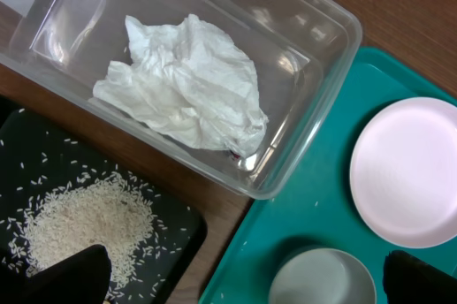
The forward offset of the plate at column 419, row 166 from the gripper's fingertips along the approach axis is 26.1 cm.
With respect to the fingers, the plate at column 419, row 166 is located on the right.
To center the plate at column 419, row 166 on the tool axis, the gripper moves 22.4 cm right and 10.0 cm down.
